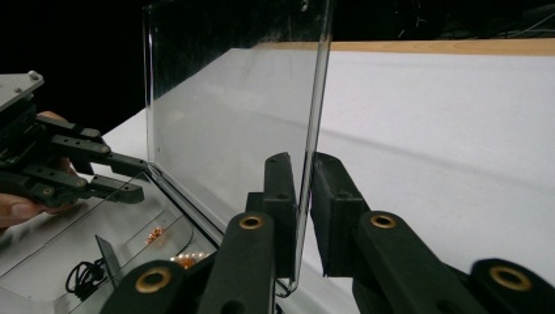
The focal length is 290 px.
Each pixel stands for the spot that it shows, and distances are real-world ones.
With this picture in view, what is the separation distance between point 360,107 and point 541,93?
0.13 metres

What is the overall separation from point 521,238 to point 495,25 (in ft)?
6.14

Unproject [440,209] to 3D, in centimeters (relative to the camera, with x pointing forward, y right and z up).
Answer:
(16.7, 9.7, -3.1)

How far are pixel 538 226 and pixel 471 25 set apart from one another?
188.1 centimetres

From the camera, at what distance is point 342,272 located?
7.7 cm

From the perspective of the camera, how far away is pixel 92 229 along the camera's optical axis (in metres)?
0.23

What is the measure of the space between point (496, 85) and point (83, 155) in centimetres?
36.1

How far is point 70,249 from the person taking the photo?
0.22 m

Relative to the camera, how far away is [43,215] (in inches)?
12.98

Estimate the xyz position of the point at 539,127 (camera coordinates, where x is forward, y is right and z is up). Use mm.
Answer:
(186, 173, 19)

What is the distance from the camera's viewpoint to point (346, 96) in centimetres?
30.0

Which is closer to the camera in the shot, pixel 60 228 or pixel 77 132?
pixel 77 132

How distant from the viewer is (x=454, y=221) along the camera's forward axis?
159 mm

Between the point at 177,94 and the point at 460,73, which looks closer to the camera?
the point at 177,94

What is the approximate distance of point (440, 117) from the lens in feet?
0.74

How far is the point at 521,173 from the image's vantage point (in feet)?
0.55

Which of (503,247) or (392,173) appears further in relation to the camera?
(392,173)
